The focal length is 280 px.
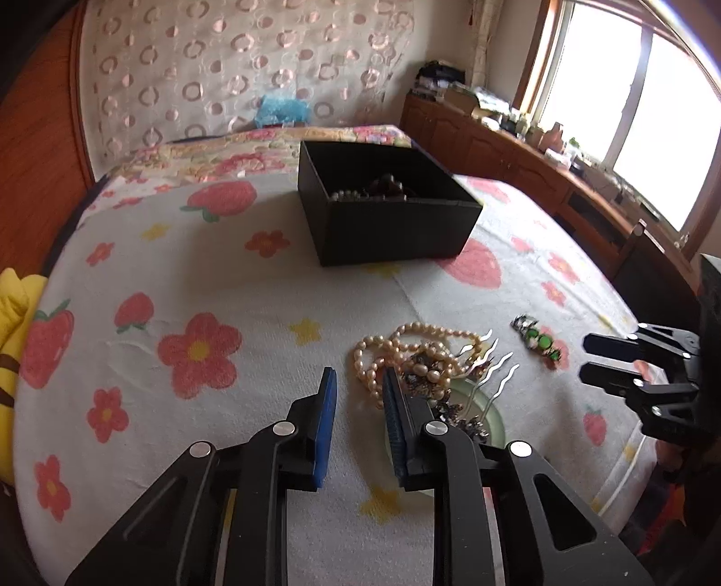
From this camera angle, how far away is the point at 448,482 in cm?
5.3

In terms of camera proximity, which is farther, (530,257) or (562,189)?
(562,189)

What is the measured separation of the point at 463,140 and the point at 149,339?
6.051ft

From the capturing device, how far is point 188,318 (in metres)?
0.151

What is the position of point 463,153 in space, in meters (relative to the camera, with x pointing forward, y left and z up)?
(1.461, -0.651, 0.957)

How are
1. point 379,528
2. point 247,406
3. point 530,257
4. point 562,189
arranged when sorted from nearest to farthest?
point 379,528, point 247,406, point 530,257, point 562,189

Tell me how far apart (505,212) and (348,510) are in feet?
1.244

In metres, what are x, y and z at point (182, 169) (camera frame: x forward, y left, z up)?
(0.794, 0.669, 0.517)

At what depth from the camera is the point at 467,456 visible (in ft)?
0.201

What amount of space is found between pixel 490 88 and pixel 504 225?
2026 mm

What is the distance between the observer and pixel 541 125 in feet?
4.043

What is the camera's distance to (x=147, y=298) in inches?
6.02

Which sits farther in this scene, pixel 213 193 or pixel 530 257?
pixel 530 257

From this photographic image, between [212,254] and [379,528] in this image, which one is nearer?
[379,528]

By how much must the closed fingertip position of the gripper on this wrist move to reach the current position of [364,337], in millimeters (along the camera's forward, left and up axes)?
(33, -3, 17)

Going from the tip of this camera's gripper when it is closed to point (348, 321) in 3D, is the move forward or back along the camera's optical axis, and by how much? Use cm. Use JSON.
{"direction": "forward", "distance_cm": 4.1}

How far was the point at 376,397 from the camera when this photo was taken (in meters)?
0.142

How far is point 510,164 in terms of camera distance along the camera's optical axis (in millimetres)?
1186

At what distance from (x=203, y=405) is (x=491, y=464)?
0.433 feet

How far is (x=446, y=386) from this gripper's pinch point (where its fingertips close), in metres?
0.043

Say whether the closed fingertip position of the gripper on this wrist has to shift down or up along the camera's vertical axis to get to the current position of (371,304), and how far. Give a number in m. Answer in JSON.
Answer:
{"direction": "up", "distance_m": 0.037}

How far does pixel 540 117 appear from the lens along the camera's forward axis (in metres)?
1.275

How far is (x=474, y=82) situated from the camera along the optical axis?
4.531 feet

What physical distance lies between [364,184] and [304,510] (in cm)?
28.2

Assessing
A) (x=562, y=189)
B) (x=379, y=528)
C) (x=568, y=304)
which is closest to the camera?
(x=379, y=528)

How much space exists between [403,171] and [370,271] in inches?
5.74

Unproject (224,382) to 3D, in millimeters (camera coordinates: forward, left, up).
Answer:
(131, 72, -41)
